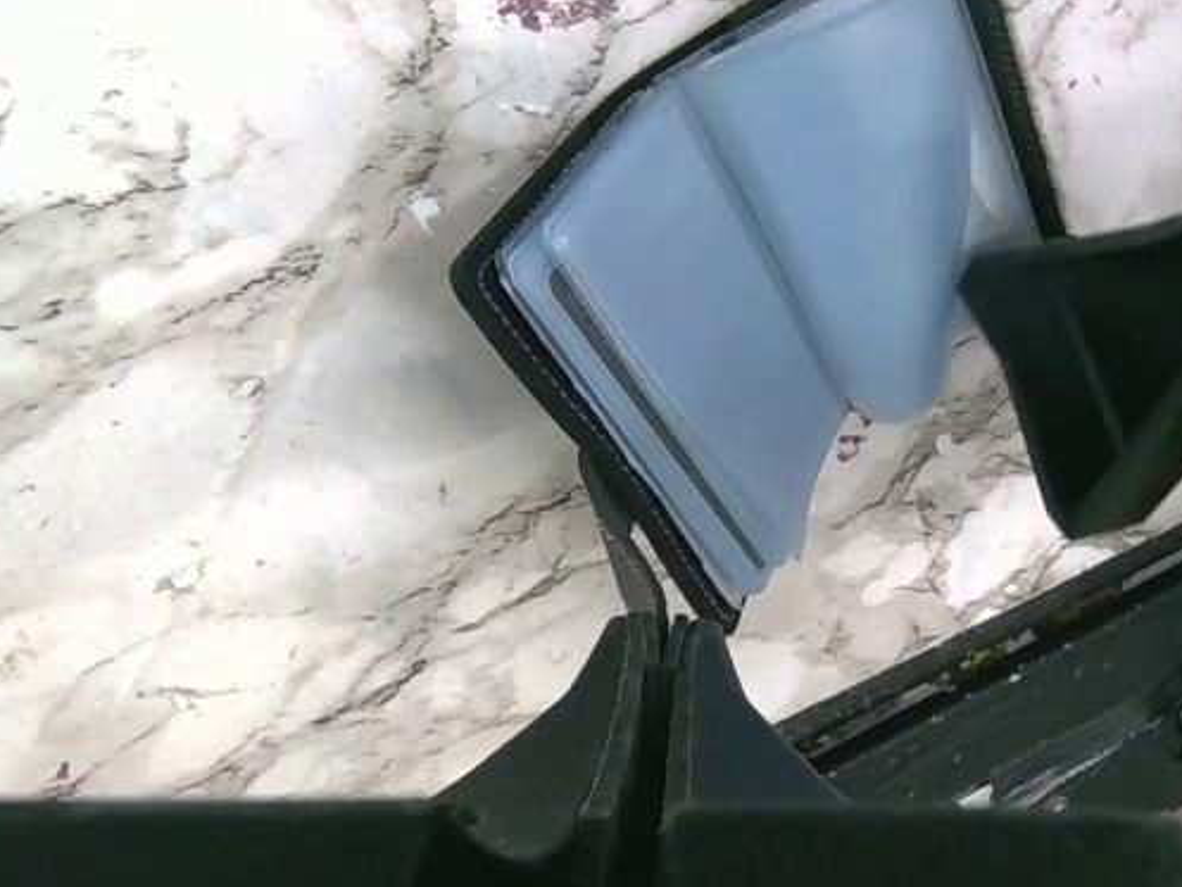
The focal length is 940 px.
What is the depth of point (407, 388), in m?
0.209
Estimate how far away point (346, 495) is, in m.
0.211
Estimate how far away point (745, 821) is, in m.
0.033
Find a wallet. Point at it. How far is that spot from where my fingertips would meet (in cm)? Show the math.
Where the fingertips would meet: at (669, 641), depth: about 14.9 cm
Wallet: at (721, 272), depth: about 20.2 cm
Ahead = object depth - fingertip depth = 20.2 - 14.9 = 5.3 cm
Right of the fingertips: about 0.9 cm
Down from the fingertips: about -7.3 cm
Straight-line distance = sqrt(ahead^2 + right^2 + down^2) = sqrt(5.3^2 + 0.9^2 + (-7.3)^2) = 9.1 cm
